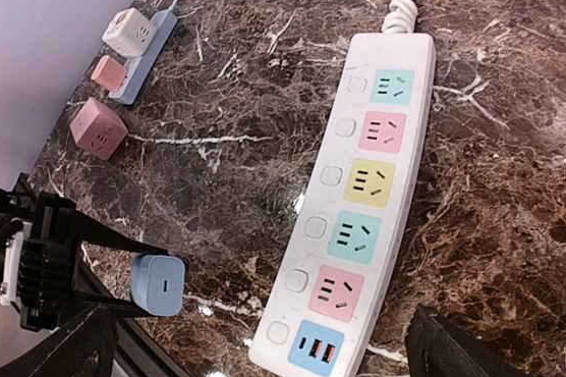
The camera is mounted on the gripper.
Quick one: lateral offset from the jaws to the white power strip @ <317, 324>? [mm] -> right by 38mm
Quick one: lateral offset from the jaws to the pink cube @ <100, 130>? [mm] -> left by 227mm
